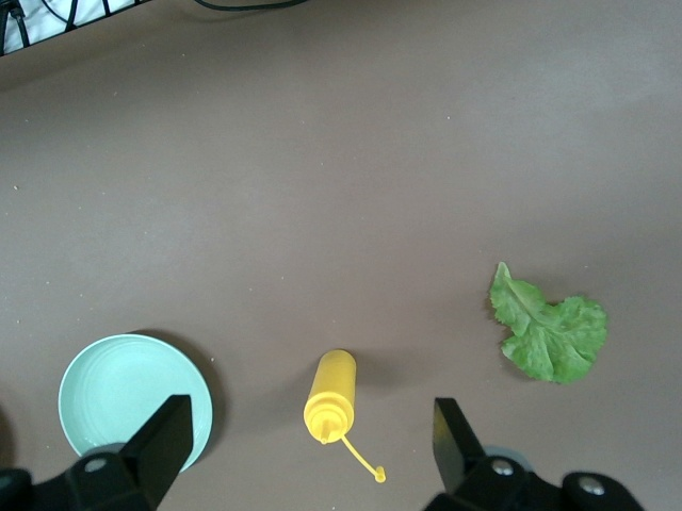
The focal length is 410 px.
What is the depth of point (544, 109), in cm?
47.9
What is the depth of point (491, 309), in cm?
50.7
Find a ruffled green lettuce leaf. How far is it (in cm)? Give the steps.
Pixel: (549, 330)
Edges: (495, 310), (597, 353)
Size in pixels = sqrt((597 - 495)^2 + (353 - 310)^2) = 111 px
Actual size ≈ 13.7 cm
Distance from the camera = focal length * actual size / size in pixels = 410 * 13.7 / 111 = 50.6 cm
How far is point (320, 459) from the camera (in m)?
0.538
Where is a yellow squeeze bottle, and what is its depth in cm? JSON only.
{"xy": [331, 391], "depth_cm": 39.3}
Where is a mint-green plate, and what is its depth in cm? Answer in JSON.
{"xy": [124, 393], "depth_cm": 53.5}
